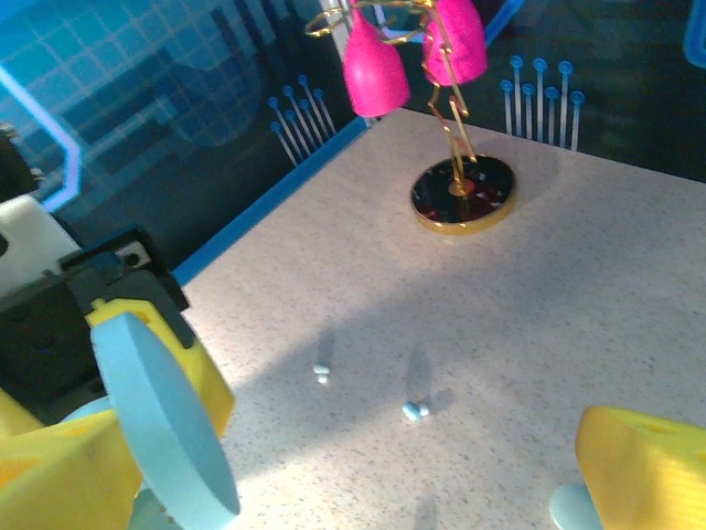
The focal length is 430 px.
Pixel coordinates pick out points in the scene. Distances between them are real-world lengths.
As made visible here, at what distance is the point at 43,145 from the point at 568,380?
2.377ft

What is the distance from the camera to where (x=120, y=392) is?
88 mm

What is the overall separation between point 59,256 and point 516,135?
68.3 cm

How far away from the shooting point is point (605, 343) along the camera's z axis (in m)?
0.45

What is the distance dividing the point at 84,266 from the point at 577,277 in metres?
0.50

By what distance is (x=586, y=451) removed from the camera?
0.09 metres

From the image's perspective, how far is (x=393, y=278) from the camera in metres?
0.59

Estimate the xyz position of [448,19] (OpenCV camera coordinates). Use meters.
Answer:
(0.118, -0.315, 0.541)

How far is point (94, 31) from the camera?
1.888 feet

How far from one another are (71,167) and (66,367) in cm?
58.5

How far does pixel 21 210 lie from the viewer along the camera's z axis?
154 mm

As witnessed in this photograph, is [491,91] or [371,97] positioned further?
[491,91]

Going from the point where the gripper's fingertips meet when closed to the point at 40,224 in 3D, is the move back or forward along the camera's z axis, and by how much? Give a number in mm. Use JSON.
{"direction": "forward", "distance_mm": 68}

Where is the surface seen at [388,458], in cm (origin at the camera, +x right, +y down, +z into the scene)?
(3.5, 19.5, 44.4)

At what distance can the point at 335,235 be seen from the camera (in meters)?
0.69

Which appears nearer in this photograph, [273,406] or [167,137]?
[273,406]

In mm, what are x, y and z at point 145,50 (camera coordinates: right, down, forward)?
(-304, -318, 621)

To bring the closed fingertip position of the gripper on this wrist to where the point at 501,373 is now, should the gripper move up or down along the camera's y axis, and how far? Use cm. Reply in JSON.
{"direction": "down", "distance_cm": 7.7}

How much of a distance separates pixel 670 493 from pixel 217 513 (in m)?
0.09

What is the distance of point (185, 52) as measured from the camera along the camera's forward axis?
657 mm

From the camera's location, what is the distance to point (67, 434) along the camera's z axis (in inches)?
3.07

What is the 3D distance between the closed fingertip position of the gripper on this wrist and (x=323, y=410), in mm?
432

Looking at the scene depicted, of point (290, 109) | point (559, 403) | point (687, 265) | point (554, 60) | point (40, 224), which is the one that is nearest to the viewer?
point (40, 224)

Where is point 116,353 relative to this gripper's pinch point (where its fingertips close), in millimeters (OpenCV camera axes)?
(-54, -16, 2)

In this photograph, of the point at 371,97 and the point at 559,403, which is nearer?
the point at 559,403

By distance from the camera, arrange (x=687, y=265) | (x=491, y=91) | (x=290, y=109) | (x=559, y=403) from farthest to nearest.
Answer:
(x=290, y=109), (x=491, y=91), (x=687, y=265), (x=559, y=403)

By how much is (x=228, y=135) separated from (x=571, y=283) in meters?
0.59
